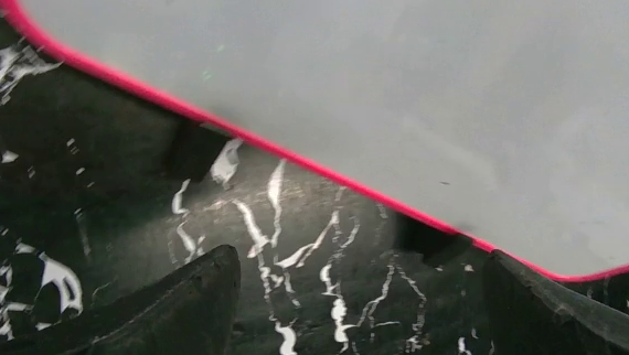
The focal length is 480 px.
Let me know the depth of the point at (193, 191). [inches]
The point at (193, 191) appears at a camera distance of 9.2 inches.

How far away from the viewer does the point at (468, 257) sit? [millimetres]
The z-distance from the camera to the point at (468, 257) is 310 millimetres.

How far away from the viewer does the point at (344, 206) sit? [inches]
The point at (344, 206) appears at a camera distance of 10.5 inches.

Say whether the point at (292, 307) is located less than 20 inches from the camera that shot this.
Yes

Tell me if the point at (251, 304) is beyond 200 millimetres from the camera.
Yes

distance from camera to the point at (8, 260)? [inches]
The point at (8, 260) has a depth from the camera of 8.2 inches.

